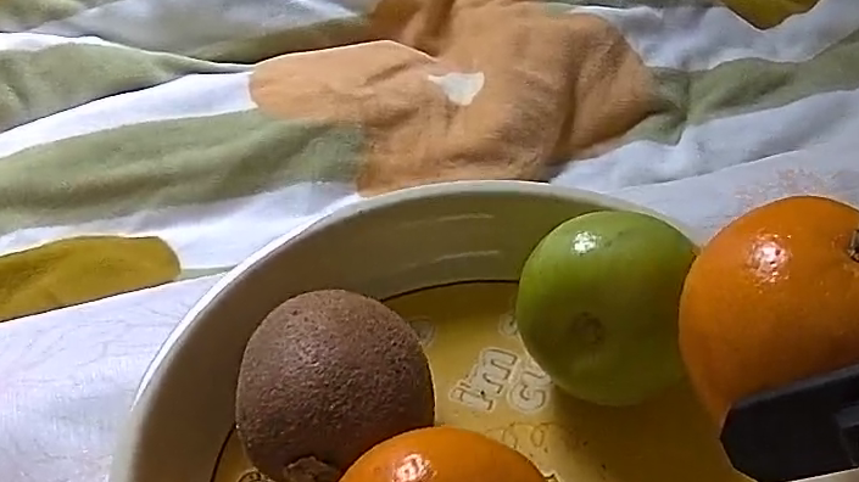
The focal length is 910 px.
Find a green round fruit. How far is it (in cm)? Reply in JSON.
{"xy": [601, 307], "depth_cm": 23.2}
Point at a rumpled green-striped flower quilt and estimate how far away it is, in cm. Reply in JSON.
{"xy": [101, 45], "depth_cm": 69.8}
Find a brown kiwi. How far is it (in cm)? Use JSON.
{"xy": [333, 380], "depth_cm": 22.5}
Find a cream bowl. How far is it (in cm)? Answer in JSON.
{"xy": [150, 447], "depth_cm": 23.5}
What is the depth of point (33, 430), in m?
0.28
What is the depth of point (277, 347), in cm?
23.4
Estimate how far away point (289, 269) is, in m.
0.27
